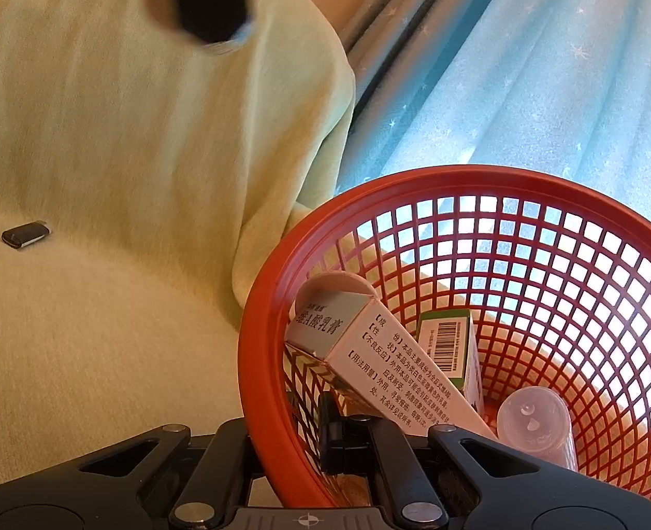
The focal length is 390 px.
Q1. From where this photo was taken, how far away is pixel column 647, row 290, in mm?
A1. About 164 mm.

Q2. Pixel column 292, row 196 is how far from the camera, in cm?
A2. About 49.9 cm.

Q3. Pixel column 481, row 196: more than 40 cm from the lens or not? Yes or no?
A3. No.

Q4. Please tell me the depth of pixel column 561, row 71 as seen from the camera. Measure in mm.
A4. About 452 mm.

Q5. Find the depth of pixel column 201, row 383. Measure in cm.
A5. About 27.8 cm.

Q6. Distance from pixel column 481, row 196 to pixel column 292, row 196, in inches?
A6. About 12.8 in.

